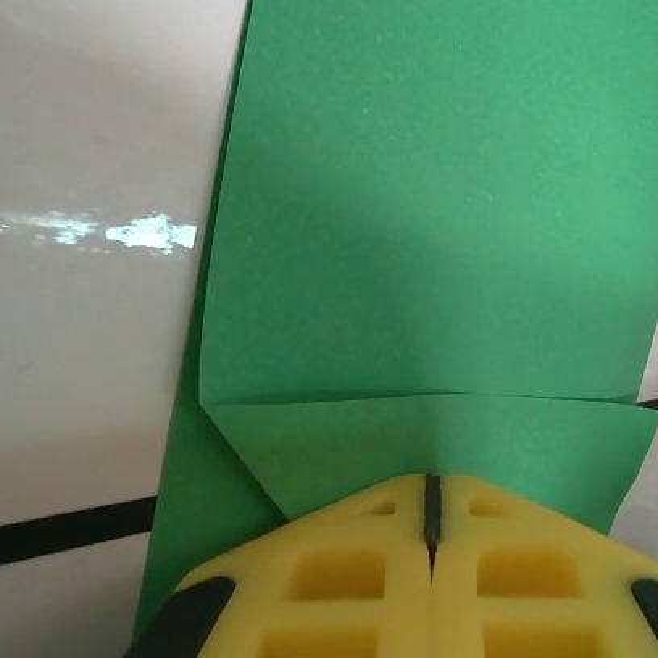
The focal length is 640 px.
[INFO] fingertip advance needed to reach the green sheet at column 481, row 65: 2.4 cm.
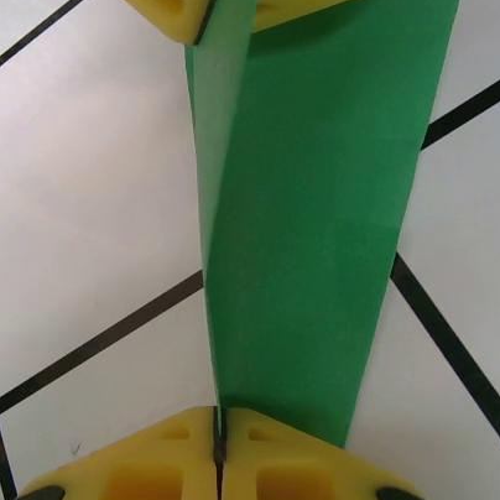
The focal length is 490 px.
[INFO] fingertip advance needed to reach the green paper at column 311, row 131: 3.6 cm.
